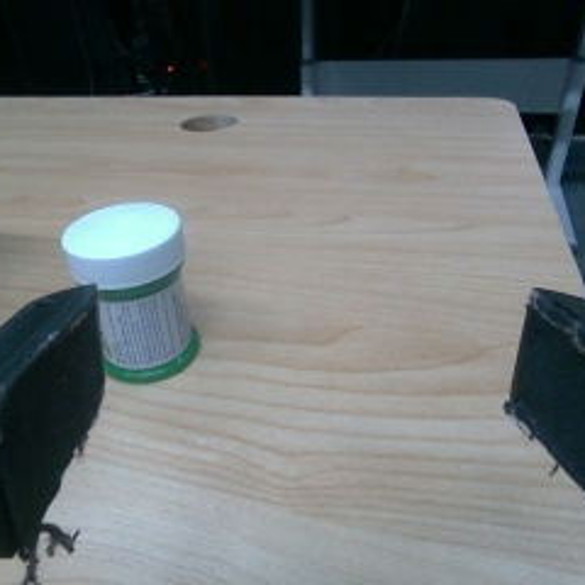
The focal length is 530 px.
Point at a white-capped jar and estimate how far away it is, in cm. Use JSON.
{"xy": [125, 240], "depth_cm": 17.2}
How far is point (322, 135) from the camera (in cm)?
41.2
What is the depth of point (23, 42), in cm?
190.7
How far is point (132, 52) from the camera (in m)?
1.970
